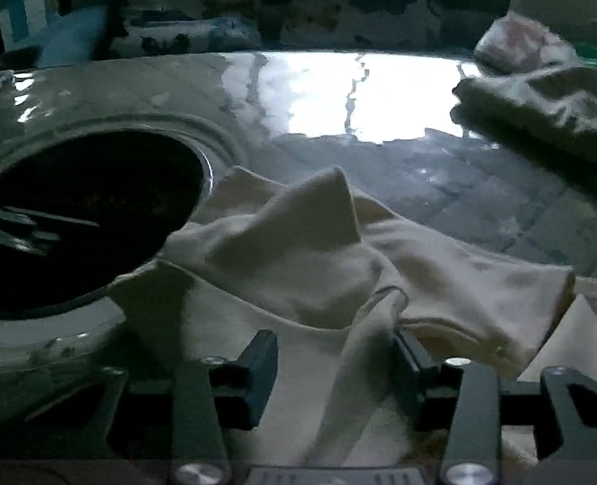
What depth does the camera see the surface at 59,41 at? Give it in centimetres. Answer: It's roughly 129.4 centimetres from the lens.
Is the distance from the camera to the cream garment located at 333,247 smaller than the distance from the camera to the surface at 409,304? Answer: No
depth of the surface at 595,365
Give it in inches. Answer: 5.6 inches, roughly.
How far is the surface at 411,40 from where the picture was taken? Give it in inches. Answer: Estimated at 59.8 inches.
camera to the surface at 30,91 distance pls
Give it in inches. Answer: Maybe 20.6 inches.
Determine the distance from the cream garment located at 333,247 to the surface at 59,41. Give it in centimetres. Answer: About 151.2 centimetres apart.
